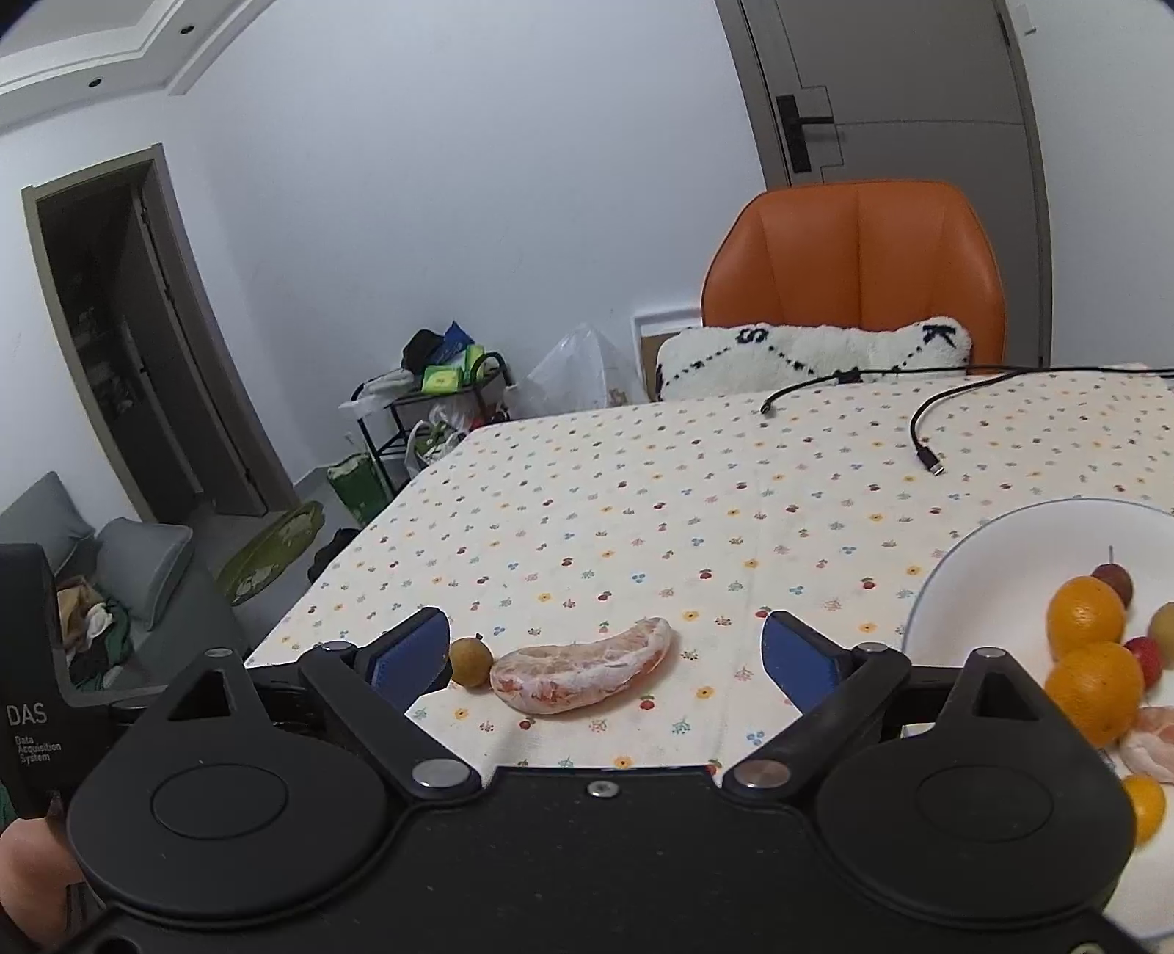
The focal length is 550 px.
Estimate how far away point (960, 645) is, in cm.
17.5
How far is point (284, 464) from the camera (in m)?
2.432
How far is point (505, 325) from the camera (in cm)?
183.6
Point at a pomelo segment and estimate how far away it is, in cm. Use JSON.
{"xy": [582, 675], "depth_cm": 22.2}
